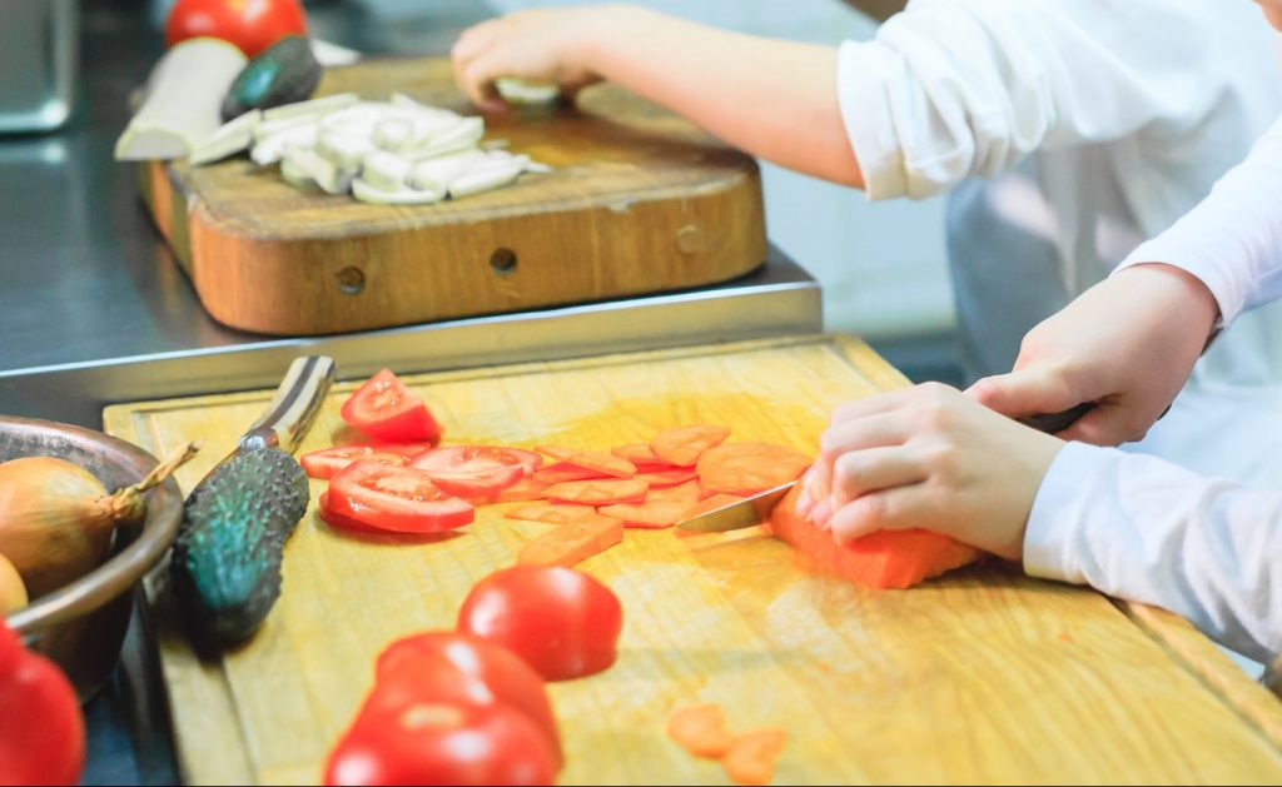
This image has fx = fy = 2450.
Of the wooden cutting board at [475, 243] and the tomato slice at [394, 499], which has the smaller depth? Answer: the tomato slice
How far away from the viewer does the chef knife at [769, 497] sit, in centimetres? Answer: 113.4 centimetres
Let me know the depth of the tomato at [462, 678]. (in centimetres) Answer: 92.6 centimetres
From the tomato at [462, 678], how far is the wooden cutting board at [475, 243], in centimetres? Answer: 47.2 centimetres
